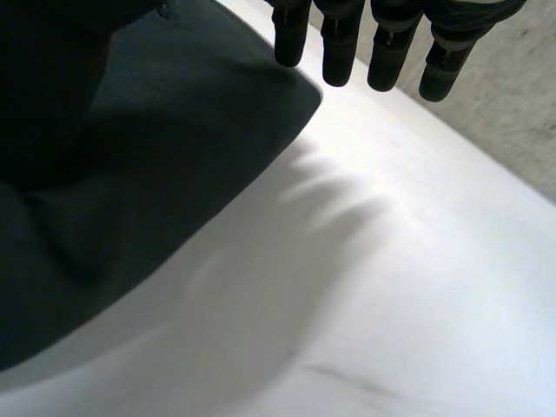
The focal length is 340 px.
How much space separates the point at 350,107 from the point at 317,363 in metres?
0.310

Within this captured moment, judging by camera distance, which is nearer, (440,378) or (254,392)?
(254,392)

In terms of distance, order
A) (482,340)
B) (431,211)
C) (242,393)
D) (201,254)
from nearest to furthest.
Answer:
(242,393)
(201,254)
(482,340)
(431,211)

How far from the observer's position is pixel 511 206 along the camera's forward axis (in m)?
0.382

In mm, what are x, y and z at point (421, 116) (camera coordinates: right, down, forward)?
(220, -133, 511)

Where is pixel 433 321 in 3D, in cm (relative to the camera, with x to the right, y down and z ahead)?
(8.3, 6.1, 17.9)

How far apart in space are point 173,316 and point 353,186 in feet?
0.547

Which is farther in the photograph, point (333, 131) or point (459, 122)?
point (459, 122)

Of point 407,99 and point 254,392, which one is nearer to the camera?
point 254,392

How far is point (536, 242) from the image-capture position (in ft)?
1.079

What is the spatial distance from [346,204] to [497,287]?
11.9cm

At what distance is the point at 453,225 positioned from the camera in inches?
10.76

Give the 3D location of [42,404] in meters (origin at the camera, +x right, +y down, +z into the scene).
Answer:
(-0.061, 0.052, 0.089)

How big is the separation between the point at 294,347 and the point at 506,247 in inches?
9.65

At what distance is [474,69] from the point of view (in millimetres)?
510

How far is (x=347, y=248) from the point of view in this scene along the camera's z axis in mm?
194

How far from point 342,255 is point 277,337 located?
0.069 meters

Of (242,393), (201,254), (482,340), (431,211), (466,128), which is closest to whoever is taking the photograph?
(242,393)

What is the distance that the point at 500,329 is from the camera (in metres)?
0.199

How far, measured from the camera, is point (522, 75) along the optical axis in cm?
47.4

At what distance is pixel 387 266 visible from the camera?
0.197m

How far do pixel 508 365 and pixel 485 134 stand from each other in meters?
0.440

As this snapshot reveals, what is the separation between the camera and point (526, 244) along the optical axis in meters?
0.315
